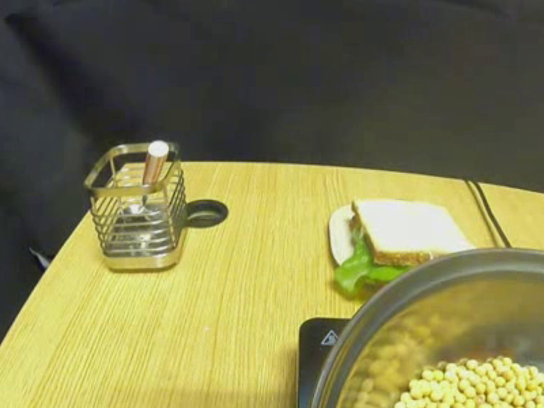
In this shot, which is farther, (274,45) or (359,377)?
(274,45)

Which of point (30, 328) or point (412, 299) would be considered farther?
point (30, 328)

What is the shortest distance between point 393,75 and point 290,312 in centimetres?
42.6

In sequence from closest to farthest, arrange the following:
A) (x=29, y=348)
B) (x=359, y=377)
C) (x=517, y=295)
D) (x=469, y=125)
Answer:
(x=359, y=377), (x=517, y=295), (x=29, y=348), (x=469, y=125)

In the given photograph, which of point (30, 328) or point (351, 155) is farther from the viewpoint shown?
point (351, 155)

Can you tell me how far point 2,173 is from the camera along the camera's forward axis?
64.0 centimetres

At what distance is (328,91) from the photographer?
2.015 feet

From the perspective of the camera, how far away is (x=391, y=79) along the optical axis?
592 millimetres

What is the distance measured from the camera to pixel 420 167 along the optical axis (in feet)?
2.182

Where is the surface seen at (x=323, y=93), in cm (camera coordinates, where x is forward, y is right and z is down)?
(61.7, 7.3, -18.7)

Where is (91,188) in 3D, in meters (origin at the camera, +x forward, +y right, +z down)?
(0.356, -0.153, -0.022)

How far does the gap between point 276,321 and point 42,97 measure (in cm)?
58.4

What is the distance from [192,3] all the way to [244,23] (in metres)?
0.080

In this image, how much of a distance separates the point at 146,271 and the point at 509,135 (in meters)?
0.573

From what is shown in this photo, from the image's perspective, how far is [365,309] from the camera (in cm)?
16.9

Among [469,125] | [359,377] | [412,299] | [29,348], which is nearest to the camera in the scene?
[359,377]

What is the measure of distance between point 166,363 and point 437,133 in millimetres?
539

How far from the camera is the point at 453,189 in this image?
23.90 inches

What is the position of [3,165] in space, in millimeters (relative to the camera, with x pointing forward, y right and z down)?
(637, -441, -105)

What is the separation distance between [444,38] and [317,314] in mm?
475

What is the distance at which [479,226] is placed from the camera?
1.665ft

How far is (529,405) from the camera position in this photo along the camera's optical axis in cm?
18.9

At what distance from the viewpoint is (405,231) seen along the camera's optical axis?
1.314 feet
